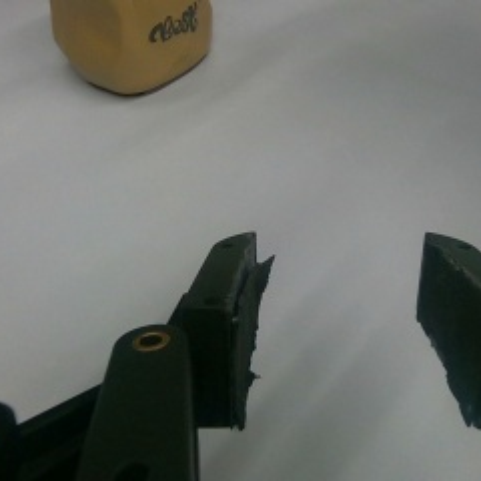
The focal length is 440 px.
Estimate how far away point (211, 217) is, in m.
0.198
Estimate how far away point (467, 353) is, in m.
0.081
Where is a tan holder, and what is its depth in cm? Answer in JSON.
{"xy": [133, 43], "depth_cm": 21.0}
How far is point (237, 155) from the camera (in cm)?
22.2
